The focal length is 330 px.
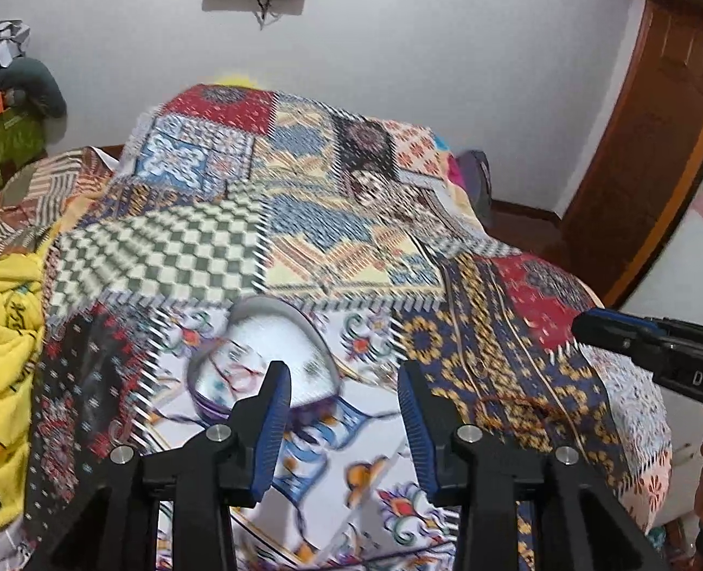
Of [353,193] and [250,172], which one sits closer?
[250,172]

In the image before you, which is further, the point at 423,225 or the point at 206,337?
the point at 423,225

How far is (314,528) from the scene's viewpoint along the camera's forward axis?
15.3cm

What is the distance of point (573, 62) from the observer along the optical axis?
123.0 centimetres

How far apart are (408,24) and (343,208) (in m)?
1.244

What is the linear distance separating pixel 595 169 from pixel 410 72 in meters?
1.336

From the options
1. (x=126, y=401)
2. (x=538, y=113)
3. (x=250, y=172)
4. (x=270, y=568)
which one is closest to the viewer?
(x=270, y=568)

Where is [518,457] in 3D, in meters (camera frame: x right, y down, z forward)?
(0.041, 0.042, 0.066)

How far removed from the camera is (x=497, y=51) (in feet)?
3.951

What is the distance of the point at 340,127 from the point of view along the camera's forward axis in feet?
2.296

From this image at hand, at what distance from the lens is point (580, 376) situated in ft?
0.807

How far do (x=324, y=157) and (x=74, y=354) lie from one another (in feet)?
1.852

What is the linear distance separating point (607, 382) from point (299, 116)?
744 mm

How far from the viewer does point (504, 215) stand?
1.906m

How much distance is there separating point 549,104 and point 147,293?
2035 mm

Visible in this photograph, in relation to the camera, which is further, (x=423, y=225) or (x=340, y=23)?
(x=340, y=23)

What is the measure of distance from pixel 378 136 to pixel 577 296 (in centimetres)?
55.9

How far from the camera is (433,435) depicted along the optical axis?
0.256 ft

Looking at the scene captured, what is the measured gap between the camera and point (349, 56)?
1.180 meters

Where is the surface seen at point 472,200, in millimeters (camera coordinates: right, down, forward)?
(576, -406, 1482)

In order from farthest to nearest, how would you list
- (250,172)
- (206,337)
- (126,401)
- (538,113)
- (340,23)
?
(538,113), (340,23), (250,172), (206,337), (126,401)

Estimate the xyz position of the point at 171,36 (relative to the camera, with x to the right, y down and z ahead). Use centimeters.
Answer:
(-73.2, -102.3, 92.5)

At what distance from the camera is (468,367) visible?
0.289 metres
